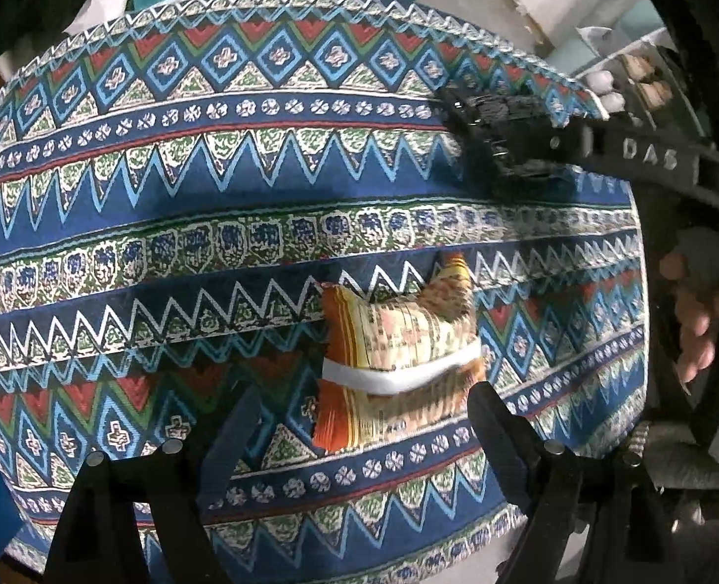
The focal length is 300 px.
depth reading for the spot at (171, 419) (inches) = 4.6
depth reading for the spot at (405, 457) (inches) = 5.9
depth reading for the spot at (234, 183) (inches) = 5.5
